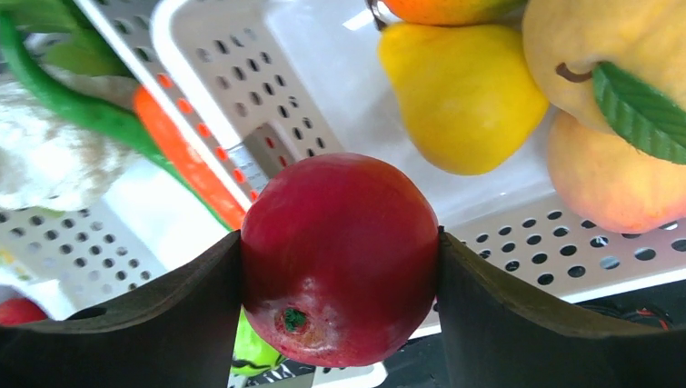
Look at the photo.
(1) The surface at 34,152 closer than 30 cm to the lens? True or false?
Solution: True
(2) How far away does the surface at 333,206 sit from the point where this was shot? I need it in cm. A rough figure will do.
Solution: 12
(3) Let me check the distance from the surface at 478,216 to the surface at 505,314. I need it in cm. A rough figure will do.
Solution: 19
